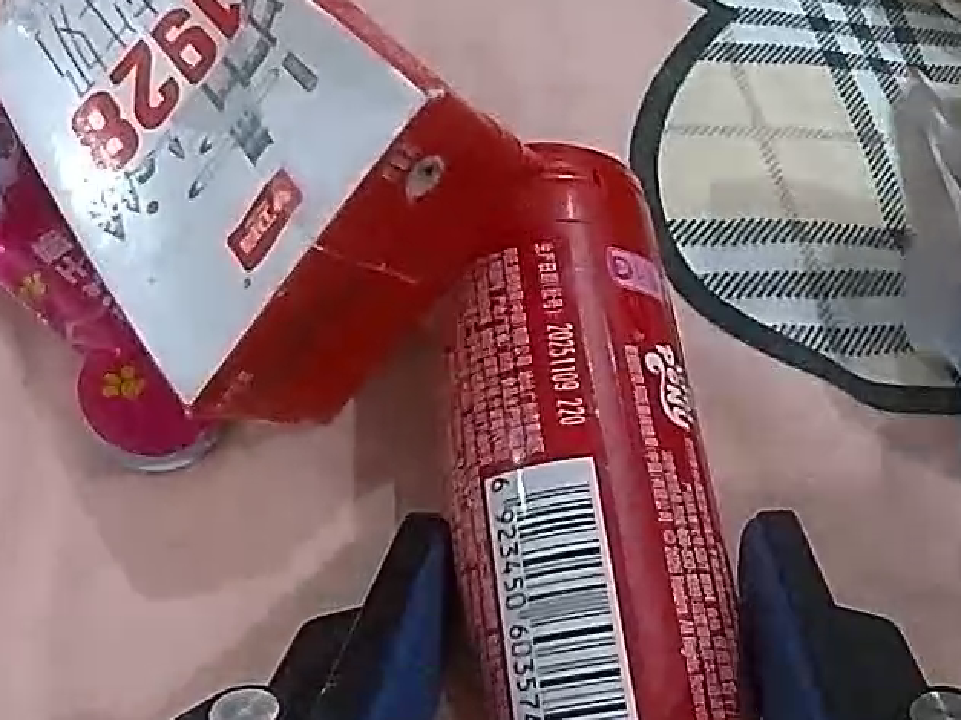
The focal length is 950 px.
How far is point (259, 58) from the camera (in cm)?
10.7
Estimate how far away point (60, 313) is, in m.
0.123
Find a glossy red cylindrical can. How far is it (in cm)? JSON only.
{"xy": [580, 484], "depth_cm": 10.2}
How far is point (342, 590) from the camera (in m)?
0.118
